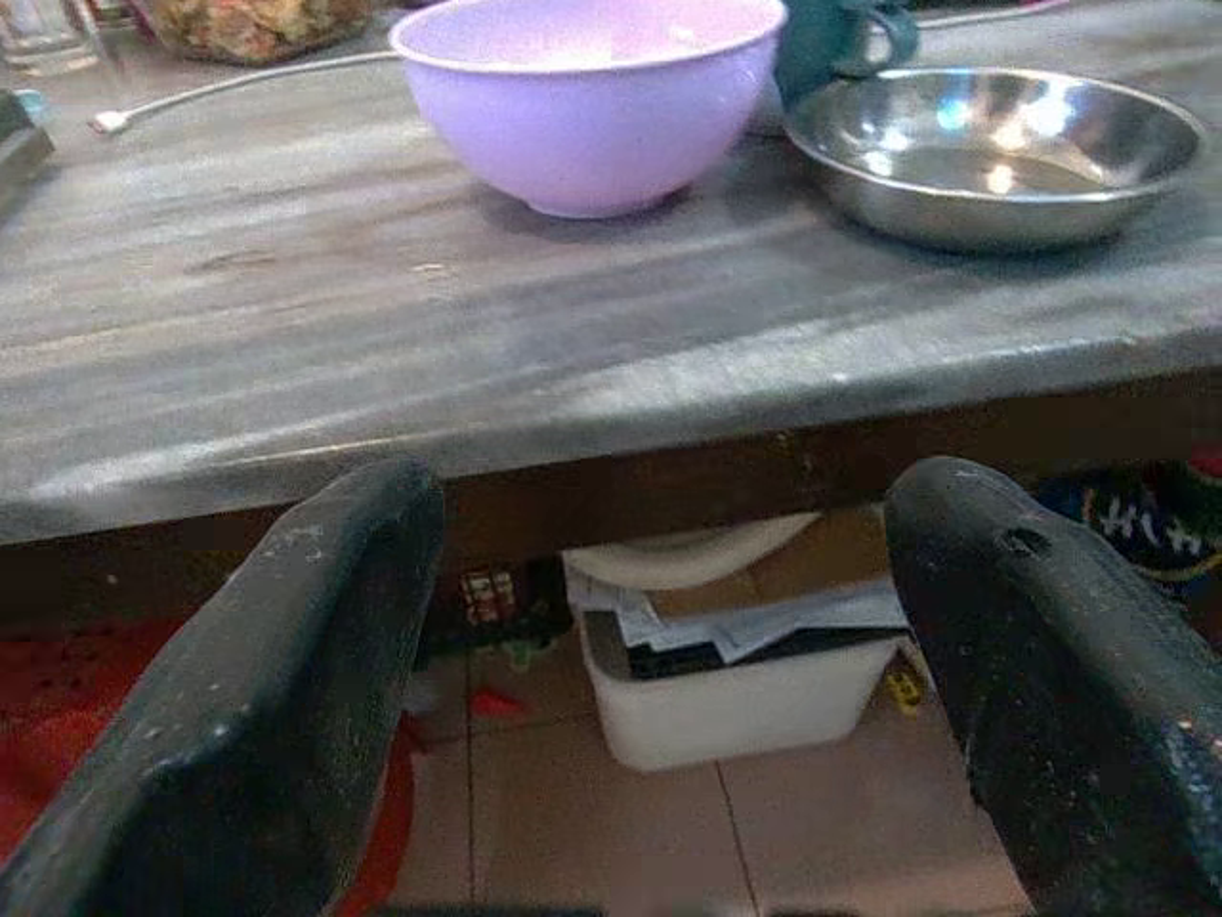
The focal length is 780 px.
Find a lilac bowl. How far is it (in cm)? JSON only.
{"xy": [589, 98], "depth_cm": 24.1}
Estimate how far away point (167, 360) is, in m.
0.239
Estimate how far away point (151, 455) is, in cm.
20.6
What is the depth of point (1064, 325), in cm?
22.8
